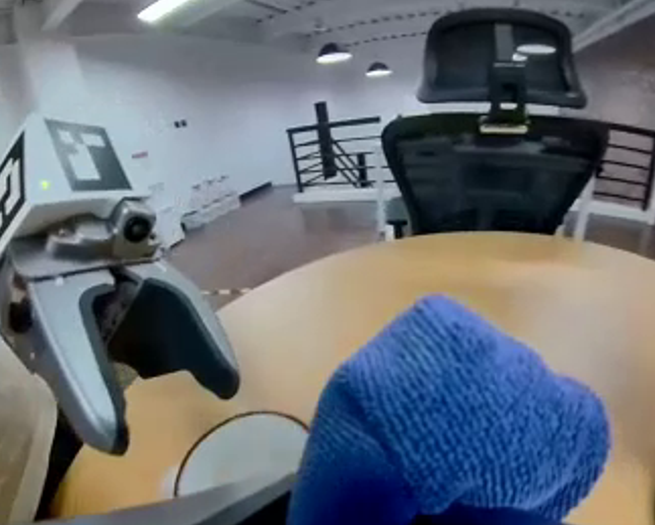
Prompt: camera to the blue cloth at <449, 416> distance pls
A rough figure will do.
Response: 6 centimetres

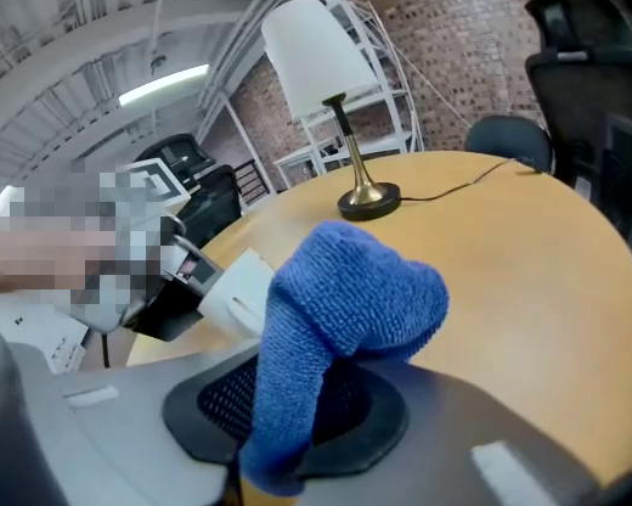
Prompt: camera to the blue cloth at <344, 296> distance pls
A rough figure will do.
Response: 7 centimetres

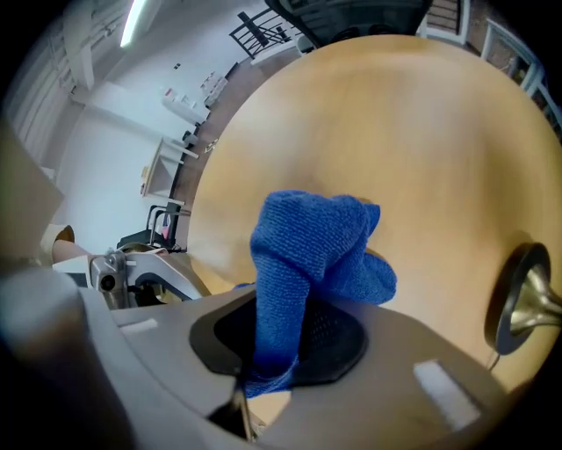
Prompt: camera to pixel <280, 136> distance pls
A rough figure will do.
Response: 20 centimetres

